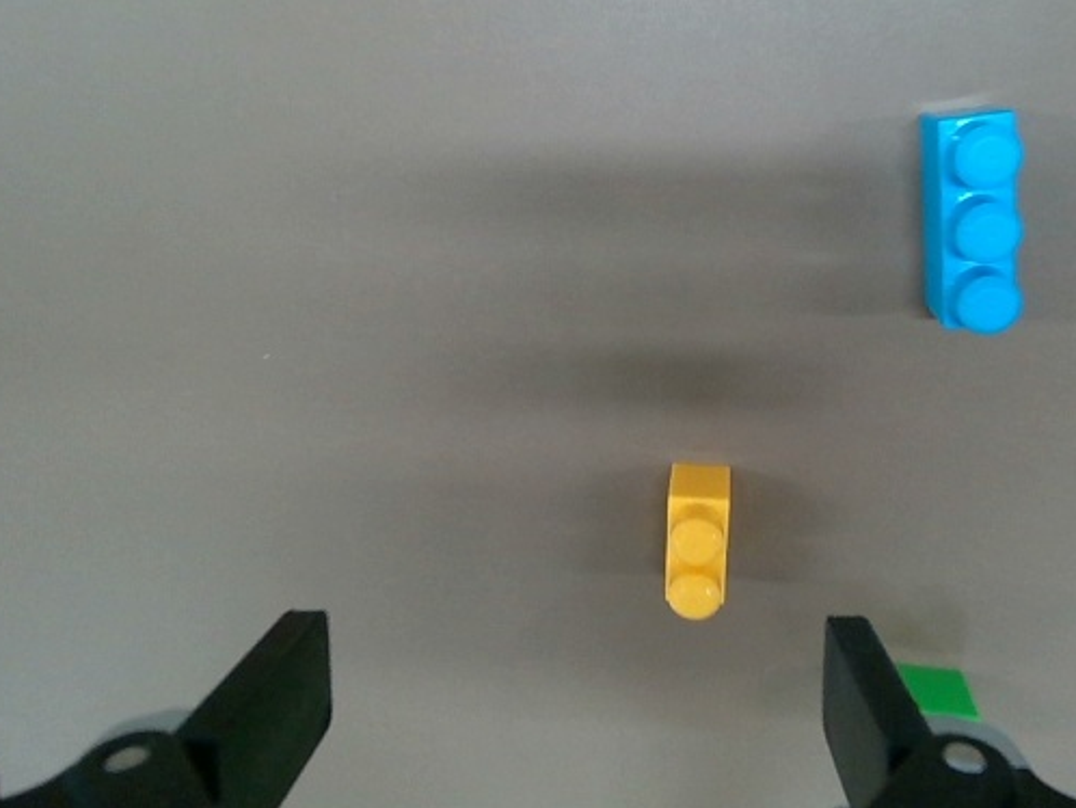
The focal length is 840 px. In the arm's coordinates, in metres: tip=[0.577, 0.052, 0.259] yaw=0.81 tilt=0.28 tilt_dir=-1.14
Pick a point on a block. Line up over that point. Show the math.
Block: at (698, 539)
Going straight down, the gripper lands at: (667, 257)
Offset right in the image ≈ 0.019 m
Offset up in the image ≈ -0.126 m
Image right, in the arm's axes = (cos(yaw), sin(yaw)) = (cos(0.81), sin(0.81)) = (0.689, 0.724)
Image up, in the arm's axes = (-sin(yaw), cos(yaw)) = (-0.724, 0.689)
Move = offset right × image right + offset up × image up = 0.019 × (0.689, 0.724) + (-0.126) × (-0.724, 0.689) = (0.104, -0.073) m
Goal = tip + move = (0.577, 0.052) + (0.104, -0.073) = (0.681, -0.021) m
Length of the move = √(0.104² + (-0.073)²) = 0.127 m
Lined up before the move (within 0.02 m)? 0.127 ≥ 0.02, so no
